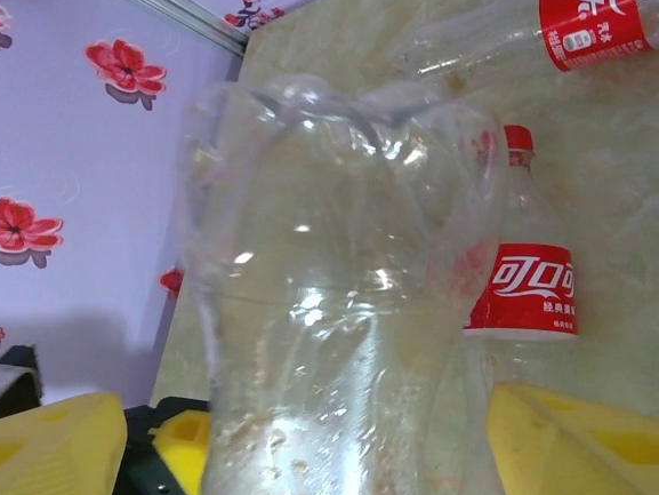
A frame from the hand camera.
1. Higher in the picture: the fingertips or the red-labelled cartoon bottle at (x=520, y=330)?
The red-labelled cartoon bottle at (x=520, y=330).
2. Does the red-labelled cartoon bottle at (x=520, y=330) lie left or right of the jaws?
Right.
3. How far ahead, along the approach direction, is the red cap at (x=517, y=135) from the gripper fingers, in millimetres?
201 mm.
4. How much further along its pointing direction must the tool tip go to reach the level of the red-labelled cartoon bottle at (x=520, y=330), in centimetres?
11.5 cm.
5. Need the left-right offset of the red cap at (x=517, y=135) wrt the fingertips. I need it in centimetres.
Right: 13.3 cm.
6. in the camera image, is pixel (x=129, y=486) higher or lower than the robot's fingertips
Lower.
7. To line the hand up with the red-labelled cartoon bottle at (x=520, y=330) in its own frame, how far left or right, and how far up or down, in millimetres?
Right: 112 mm and down: 68 mm.
